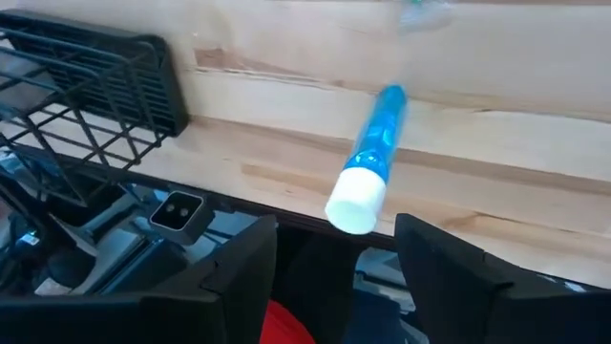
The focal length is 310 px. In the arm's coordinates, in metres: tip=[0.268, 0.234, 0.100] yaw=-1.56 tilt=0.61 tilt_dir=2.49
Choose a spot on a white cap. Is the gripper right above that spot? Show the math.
White cap: pixel (356, 200)
Going straight down, the gripper lands at: (348, 207)
Error right in the image ≈ 0.002 m
Error up in the image ≈ 0.005 m
Image right, in the arm's axes = (cos(yaw), sin(yaw)) = (cos(-1.56), sin(-1.56)) = (0.011, -1.000)
Image up, in the arm's axes = (-sin(yaw), cos(yaw)) = (1.000, 0.011)
Move = error right × image right + error up × image up = 0.002 × (0.011, -1.000) + 0.005 × (1.000, 0.011) = (0.005, -0.002) m
New position = tip + move = (0.268, 0.234) + (0.005, -0.002) = (0.273, 0.232) m
Length of the move = √(0.005² + (-0.002)²) = 0.005 m
Lined up (within 0.02 m)? 0.005 < 0.02, so yes
